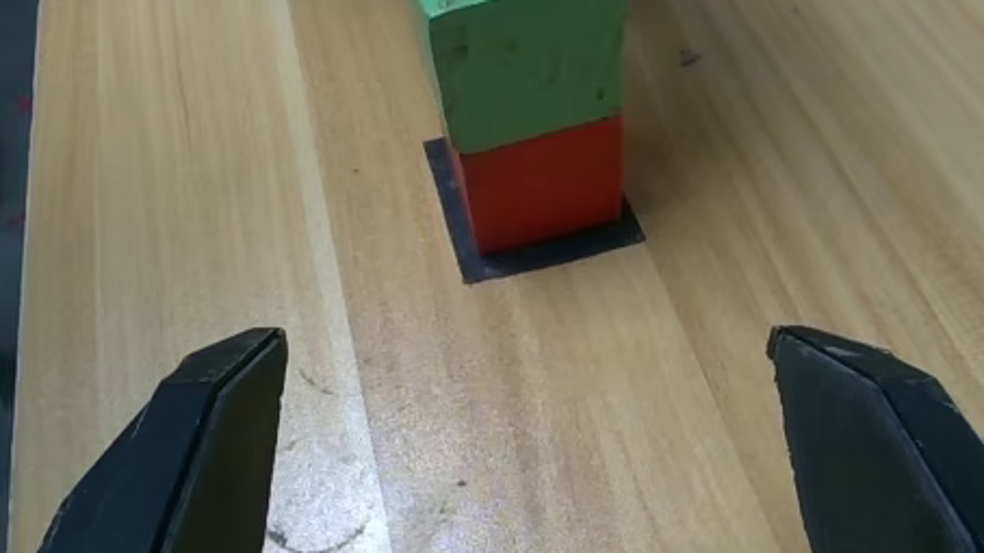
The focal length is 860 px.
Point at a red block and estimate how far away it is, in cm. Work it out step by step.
Position in the image: (549, 185)
Edges: (467, 203), (624, 170)
Size in pixels = √((624 - 467)² + (203 - 170)²) = 160 px
True size ≈ 3.9 cm
Depth = focal length · true size / size in pixels = 860 · 3.9 / 160 = 21.0 cm
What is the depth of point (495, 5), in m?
0.16
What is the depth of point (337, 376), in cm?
20.9
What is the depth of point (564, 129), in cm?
19.4
